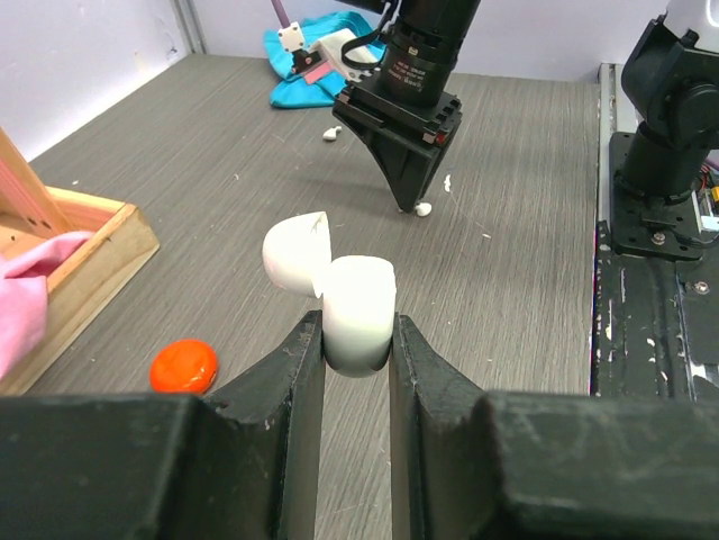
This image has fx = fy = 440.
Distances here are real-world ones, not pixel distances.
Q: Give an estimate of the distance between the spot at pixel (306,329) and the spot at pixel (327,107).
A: 55.8 centimetres
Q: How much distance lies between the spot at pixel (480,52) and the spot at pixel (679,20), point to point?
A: 38.9 centimetres
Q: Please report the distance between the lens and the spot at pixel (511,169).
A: 48.9 centimetres
